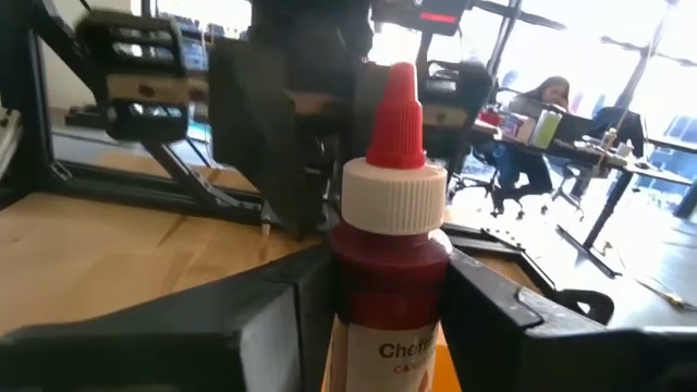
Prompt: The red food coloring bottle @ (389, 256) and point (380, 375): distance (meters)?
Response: 0.032 meters

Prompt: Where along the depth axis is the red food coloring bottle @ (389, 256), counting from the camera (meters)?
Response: 0.083 meters

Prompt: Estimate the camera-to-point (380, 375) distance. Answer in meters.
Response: 0.089 meters

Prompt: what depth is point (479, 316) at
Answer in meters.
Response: 0.073 meters

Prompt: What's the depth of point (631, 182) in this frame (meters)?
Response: 2.733 meters

